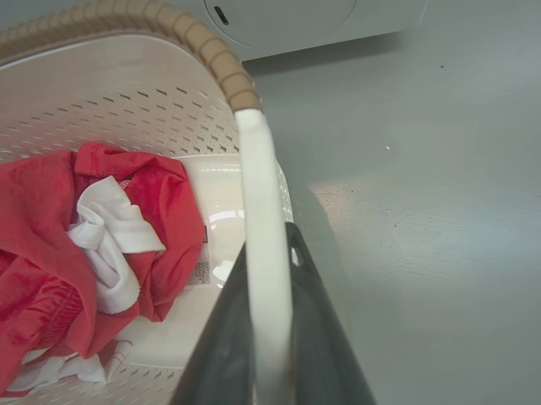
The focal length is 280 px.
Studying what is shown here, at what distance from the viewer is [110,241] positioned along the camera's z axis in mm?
191

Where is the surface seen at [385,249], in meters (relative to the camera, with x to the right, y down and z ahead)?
(0.093, 0.038, 0.218)

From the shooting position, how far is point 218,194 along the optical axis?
0.238 metres

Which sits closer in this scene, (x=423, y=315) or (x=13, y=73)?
(x=13, y=73)

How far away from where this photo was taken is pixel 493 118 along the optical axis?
0.677 ft

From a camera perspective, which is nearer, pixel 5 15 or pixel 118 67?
pixel 118 67

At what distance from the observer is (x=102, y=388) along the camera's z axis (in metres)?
0.208

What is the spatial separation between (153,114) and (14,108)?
0.083 meters

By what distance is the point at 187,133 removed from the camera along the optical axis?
207 millimetres

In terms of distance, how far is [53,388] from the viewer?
0.198 meters

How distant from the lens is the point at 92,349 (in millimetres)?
182

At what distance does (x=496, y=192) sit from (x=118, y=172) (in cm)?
28.5

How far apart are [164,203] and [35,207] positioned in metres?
0.079

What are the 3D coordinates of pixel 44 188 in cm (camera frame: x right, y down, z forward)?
(-15.4, -1.0, 19.5)

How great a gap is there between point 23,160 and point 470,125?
33.0 centimetres

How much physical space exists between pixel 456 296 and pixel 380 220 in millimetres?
81

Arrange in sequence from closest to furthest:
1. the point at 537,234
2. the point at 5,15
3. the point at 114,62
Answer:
the point at 114,62, the point at 537,234, the point at 5,15

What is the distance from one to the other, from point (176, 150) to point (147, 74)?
0.080 m

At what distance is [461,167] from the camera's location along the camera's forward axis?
208 millimetres

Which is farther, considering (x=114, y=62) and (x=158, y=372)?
(x=158, y=372)

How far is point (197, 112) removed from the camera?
183 millimetres

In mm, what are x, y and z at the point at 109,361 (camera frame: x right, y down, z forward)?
(-134, 133, 225)

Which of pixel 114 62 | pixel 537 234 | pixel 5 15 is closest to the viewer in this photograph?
pixel 114 62
